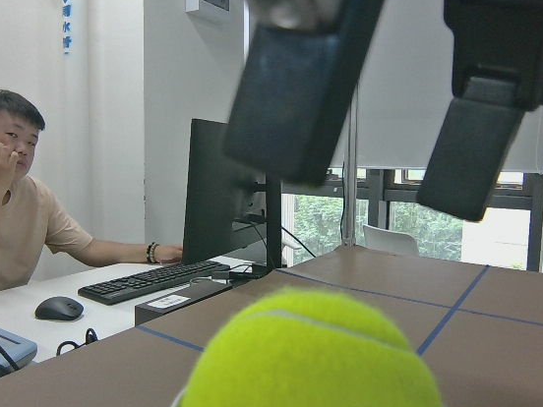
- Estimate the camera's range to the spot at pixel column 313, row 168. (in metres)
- It's roughly 0.087 metres from the lens.
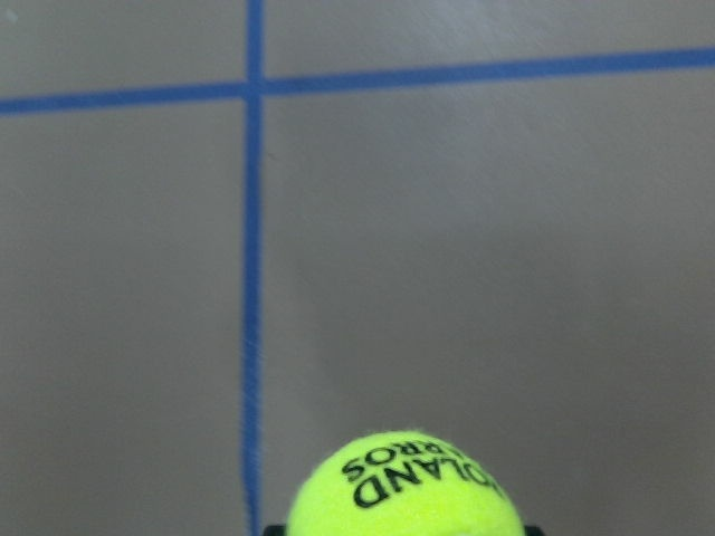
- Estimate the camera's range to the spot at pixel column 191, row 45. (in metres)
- It's roughly 0.299 metres from the lens.
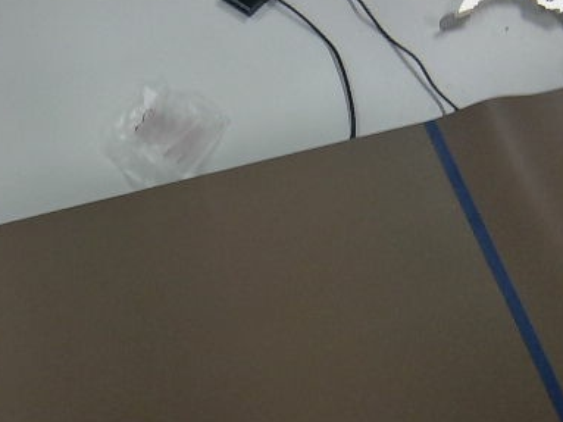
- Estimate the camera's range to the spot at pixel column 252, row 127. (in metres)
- It's roughly 0.607 metres from the lens.
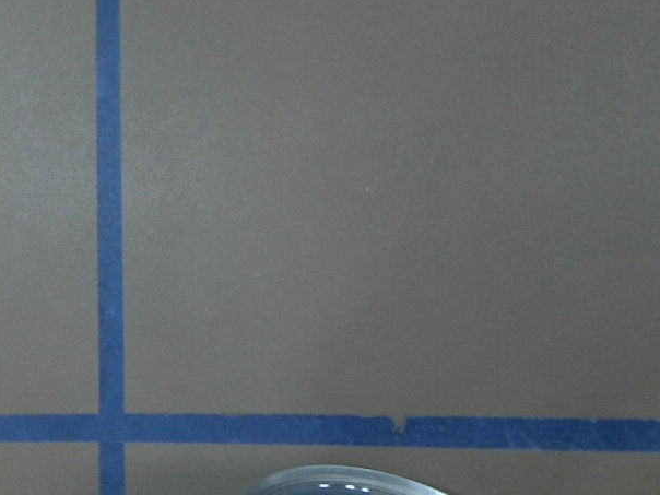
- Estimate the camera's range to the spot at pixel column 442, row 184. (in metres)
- It's roughly 0.170 metres from the lens.
